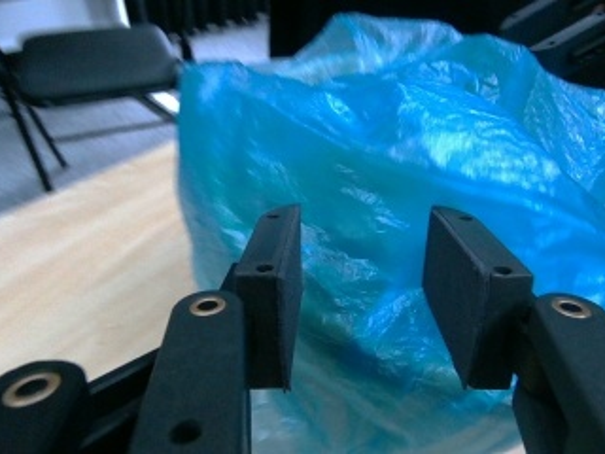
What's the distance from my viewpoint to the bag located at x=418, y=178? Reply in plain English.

It's roughly 13.3 cm from the lens.

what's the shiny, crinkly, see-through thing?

A blue plastic bag.

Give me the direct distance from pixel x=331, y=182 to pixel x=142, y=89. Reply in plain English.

The distance is about 103.6 cm.

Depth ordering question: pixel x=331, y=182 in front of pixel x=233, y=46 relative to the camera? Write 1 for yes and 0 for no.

1

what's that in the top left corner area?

It's a dark chair with thin black legs.

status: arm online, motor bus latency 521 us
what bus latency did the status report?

The motor bus latency was 521 us.

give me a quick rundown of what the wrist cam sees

The open gripper is facing a crinkled blue plastic bag on a light wood surface. A dark chair stands on a grey floor in the background.

